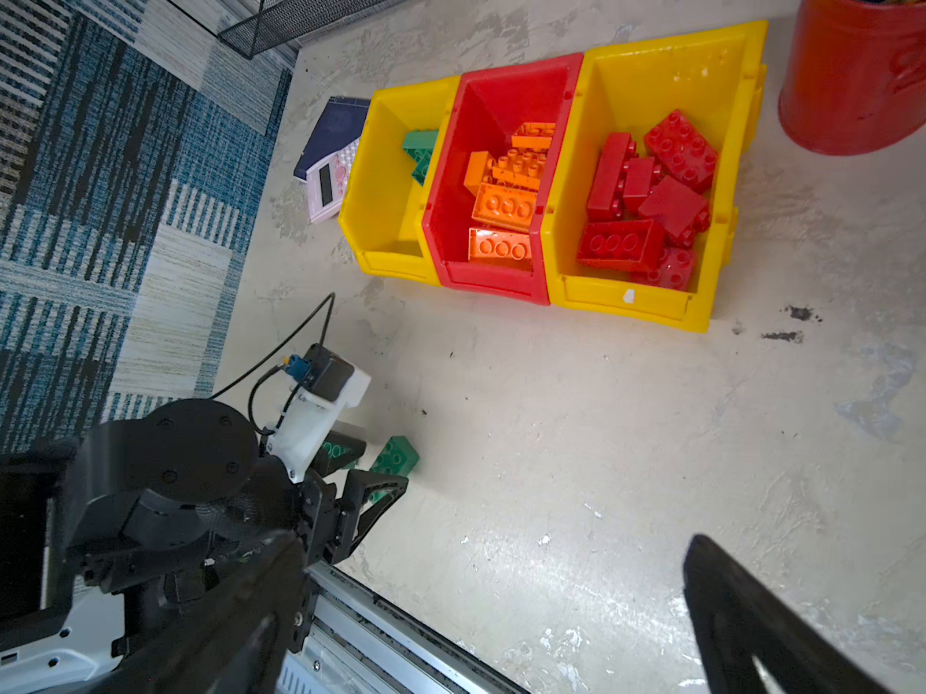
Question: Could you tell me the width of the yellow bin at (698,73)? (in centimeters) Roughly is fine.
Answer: 12 centimeters

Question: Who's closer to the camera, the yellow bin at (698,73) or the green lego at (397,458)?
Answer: the yellow bin

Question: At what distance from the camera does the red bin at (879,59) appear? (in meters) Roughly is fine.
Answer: 0.21 meters

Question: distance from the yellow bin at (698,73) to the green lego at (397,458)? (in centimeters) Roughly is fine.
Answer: 40 centimeters

